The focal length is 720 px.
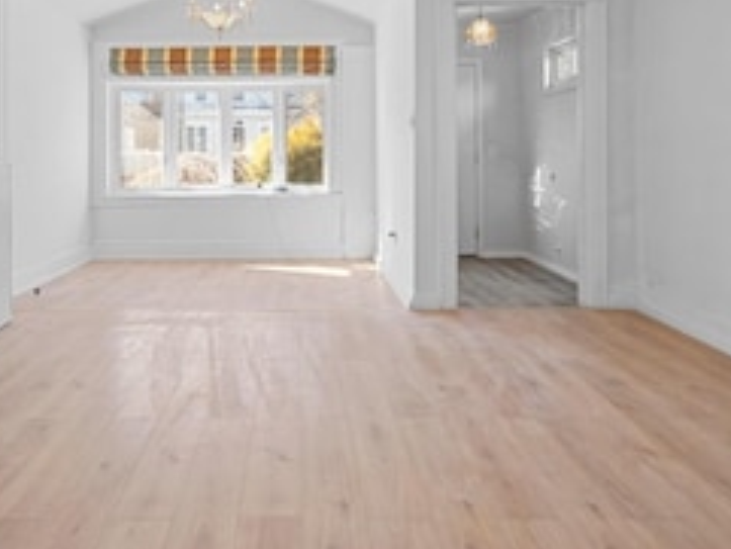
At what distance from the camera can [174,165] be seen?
755 cm

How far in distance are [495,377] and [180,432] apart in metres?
1.64

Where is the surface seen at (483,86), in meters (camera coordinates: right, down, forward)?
(1.29, -2.18, 7.98)

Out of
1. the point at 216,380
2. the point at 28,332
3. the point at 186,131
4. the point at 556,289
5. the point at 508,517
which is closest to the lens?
the point at 508,517

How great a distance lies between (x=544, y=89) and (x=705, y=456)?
510 cm

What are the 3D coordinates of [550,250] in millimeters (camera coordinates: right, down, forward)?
(1800, -343, 7514)

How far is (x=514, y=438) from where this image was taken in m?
3.11

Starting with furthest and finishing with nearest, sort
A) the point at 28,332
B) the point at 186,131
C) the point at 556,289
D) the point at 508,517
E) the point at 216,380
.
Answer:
the point at 186,131 → the point at 556,289 → the point at 28,332 → the point at 216,380 → the point at 508,517

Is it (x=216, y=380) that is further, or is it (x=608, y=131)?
(x=608, y=131)

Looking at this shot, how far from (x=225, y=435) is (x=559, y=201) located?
5.05 meters

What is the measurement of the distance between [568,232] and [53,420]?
17.1 feet

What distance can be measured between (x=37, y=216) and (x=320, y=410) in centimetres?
384

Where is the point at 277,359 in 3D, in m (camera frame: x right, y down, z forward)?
(-0.51, 0.41, 4.06)

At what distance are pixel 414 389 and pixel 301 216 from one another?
4184 mm

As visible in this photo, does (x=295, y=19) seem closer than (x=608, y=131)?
No

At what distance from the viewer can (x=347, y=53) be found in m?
7.26

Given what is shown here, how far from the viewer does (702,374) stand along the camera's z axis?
400 centimetres

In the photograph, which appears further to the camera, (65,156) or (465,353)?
(65,156)

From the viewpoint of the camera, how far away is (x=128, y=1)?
21.9ft

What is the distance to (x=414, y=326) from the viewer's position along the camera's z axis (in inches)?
192

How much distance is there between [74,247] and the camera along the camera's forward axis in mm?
6873

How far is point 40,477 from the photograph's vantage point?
8.56 ft

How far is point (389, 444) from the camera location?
9.87 feet
